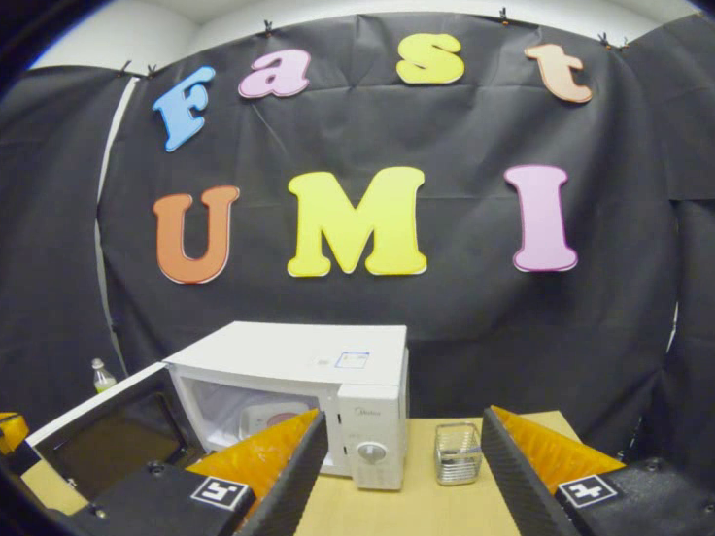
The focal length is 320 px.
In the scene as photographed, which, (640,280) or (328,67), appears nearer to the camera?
(640,280)

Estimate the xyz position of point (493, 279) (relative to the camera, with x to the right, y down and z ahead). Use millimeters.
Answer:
(324, 27, 700)

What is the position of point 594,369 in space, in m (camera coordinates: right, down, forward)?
(0.641, 0.304, 0.629)

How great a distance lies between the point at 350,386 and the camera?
38.9 centimetres

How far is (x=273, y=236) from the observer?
0.81 metres

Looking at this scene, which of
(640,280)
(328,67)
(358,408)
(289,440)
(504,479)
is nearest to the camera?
(504,479)

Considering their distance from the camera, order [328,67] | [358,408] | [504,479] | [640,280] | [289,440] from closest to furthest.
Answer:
[504,479] → [289,440] → [358,408] → [640,280] → [328,67]

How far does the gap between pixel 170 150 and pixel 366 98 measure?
63.6 centimetres

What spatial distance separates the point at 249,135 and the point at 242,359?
664 mm

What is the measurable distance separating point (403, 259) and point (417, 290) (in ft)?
0.30

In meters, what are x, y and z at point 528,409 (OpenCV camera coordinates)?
(0.468, 0.440, 0.686)

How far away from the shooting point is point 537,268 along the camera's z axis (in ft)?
2.20

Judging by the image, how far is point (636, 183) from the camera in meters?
0.56

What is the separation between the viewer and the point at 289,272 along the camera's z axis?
0.82m

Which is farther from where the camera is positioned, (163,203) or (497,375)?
(163,203)

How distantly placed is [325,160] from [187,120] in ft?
1.72

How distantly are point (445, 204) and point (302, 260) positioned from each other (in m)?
0.40

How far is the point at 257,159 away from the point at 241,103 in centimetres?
23.6

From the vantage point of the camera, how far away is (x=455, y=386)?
2.418ft

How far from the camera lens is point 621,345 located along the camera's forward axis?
60.1cm

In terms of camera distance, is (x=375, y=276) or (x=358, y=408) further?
(x=375, y=276)

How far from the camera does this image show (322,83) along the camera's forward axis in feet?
2.49

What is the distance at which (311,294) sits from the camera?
2.707ft
